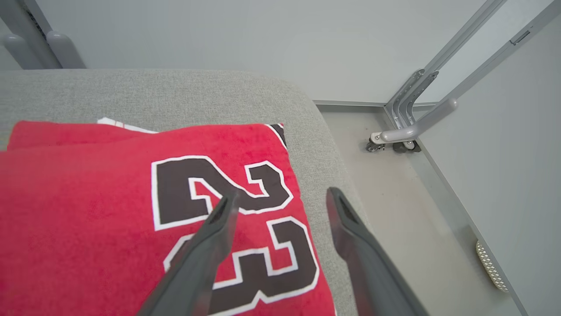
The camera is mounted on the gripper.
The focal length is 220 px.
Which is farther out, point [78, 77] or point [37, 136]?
point [78, 77]
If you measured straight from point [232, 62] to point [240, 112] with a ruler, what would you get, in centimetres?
roughly 35.2 centimetres
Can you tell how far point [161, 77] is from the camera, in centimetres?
roughly 26.0 centimetres
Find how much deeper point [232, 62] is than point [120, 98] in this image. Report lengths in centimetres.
roughly 31.7 centimetres
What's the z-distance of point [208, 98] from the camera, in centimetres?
roughly 25.7 centimetres
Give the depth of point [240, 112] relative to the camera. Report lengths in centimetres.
roughly 25.5 centimetres
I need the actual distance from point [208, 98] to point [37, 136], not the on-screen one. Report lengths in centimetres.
roughly 15.4 centimetres
